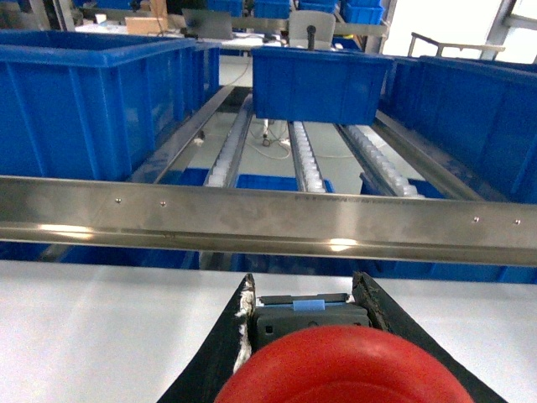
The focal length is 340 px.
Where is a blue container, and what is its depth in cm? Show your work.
Location: (303, 86)
Endpoints: (253, 82), (380, 89)
Size in the image = sqrt((380 - 253)**2 + (89 - 82)**2) = 127 px
Actual size ~ 31.5 cm
Depth = focal length * actual size / size in the image = 340 * 31.5 / 127 = 84.3 cm
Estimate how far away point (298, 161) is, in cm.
66.4
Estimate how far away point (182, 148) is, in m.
0.581
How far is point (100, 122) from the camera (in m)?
0.396
